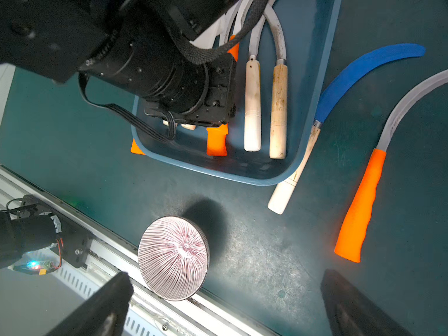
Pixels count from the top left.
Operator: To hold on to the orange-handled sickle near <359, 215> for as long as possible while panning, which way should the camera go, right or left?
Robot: right
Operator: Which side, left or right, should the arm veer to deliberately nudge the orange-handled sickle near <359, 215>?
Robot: right
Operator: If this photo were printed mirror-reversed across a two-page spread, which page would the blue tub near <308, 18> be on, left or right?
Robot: left
